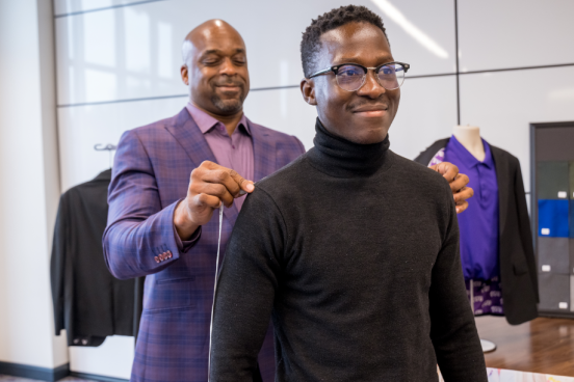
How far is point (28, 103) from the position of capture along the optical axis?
12.0ft

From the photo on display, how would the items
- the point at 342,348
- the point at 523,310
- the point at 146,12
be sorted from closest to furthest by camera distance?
the point at 342,348, the point at 523,310, the point at 146,12

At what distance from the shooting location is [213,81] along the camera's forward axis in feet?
5.20

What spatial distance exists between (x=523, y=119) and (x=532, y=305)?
95 centimetres

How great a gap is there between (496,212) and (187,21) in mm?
2257

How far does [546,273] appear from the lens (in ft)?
8.16

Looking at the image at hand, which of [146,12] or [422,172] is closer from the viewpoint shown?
[422,172]

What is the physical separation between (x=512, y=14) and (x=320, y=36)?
6.31 ft

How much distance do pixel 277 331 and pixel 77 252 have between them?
2186 millimetres

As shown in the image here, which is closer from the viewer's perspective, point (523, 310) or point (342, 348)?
point (342, 348)

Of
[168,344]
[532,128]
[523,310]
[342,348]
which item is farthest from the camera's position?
[532,128]

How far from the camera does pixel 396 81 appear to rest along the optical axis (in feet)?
3.43

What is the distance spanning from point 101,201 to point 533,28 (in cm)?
250

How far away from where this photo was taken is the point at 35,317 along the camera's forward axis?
3.66m

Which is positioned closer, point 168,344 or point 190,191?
point 190,191

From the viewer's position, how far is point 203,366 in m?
1.44

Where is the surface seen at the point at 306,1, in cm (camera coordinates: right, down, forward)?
(11, -112, 300)

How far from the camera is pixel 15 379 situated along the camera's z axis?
12.1ft

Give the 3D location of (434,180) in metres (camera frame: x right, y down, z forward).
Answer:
(0.33, -0.02, 1.15)

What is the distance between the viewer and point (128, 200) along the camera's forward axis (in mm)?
1410

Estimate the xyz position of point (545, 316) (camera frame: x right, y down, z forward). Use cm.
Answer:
(126, 61, 248)

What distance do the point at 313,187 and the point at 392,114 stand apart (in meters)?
0.22

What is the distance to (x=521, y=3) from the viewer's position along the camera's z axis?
8.30 ft
